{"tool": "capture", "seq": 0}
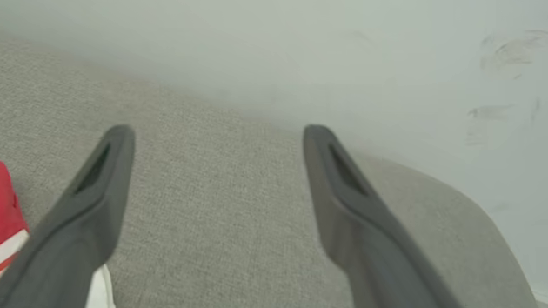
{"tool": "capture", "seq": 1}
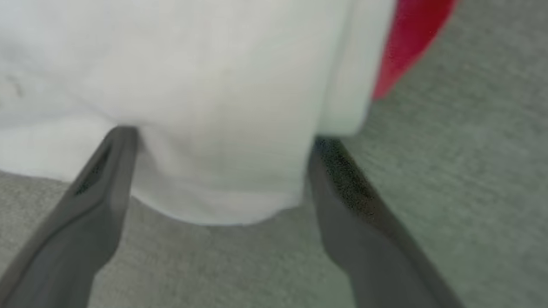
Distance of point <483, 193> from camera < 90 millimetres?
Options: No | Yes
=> No
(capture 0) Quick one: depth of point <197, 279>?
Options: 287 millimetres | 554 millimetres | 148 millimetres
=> 287 millimetres
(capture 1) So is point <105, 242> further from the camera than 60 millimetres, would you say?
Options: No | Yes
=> Yes
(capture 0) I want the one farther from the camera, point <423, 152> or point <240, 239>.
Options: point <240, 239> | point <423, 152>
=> point <423, 152>
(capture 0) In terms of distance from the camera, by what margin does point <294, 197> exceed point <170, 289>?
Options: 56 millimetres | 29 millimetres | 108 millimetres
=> 108 millimetres
